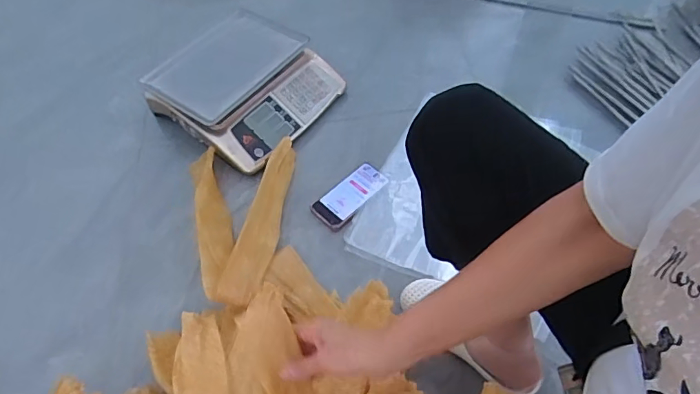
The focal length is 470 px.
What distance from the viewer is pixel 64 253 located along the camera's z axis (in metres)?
0.852

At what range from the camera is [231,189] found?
95.1 cm

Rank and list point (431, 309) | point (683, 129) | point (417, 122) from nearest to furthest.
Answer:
point (683, 129), point (431, 309), point (417, 122)

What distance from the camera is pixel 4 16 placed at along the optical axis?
1309 millimetres

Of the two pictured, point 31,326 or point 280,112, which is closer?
point 31,326

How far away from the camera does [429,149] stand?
1.701 ft

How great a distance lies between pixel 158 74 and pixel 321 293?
600 millimetres

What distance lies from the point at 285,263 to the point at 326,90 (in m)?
0.429

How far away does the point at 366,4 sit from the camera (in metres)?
1.264

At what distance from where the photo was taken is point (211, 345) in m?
0.682

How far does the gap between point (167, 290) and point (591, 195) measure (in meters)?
0.772

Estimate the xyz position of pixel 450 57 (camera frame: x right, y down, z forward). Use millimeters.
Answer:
(249, -347, 1164)

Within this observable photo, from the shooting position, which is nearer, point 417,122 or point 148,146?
point 417,122

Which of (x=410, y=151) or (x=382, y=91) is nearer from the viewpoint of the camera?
(x=410, y=151)

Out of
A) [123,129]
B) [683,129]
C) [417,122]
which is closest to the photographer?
[683,129]

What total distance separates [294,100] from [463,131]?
59.4cm

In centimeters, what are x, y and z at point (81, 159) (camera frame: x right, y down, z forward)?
(-58.2, -8.1, 101.4)

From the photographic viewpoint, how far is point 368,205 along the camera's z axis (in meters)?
0.902

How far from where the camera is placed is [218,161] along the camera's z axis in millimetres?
1006

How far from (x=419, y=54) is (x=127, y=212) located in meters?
0.758

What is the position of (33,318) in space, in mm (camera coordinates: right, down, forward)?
(-558, 214, 825)

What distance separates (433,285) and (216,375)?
0.367 m

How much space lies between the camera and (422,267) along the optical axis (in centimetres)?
83.2
